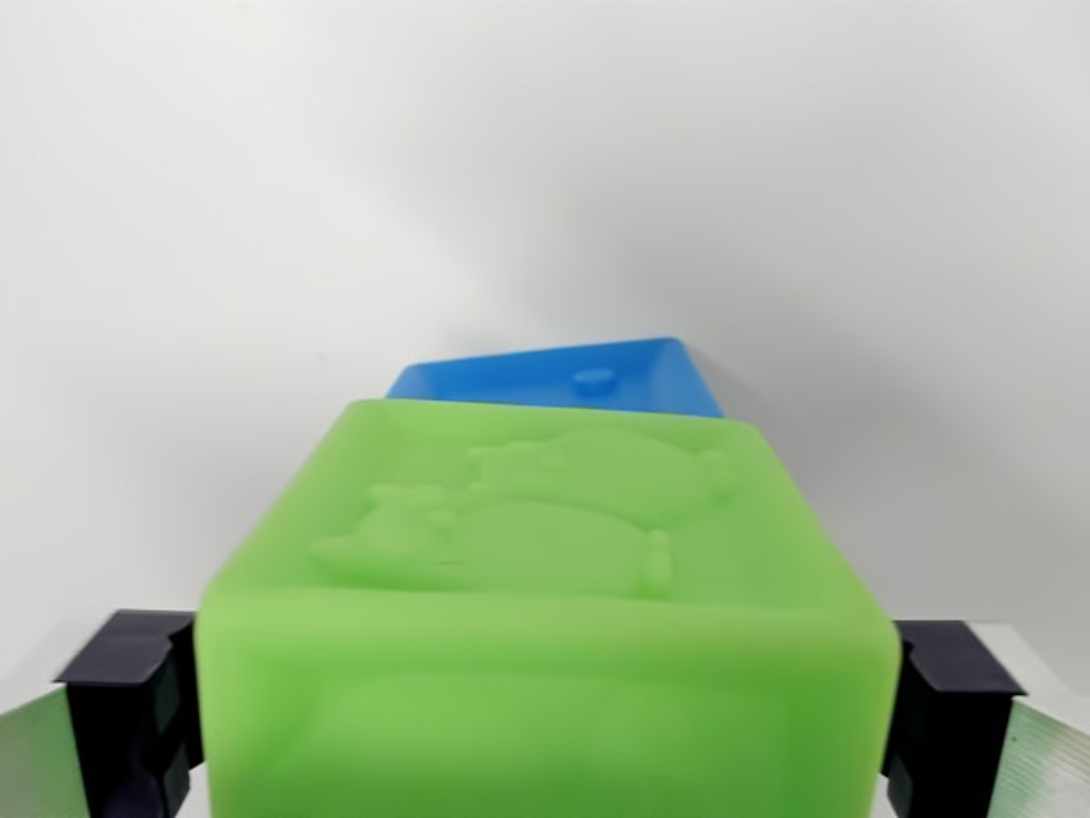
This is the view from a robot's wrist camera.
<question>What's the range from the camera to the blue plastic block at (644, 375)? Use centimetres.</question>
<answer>The camera is 15.2cm from the blue plastic block at (644, 375).</answer>
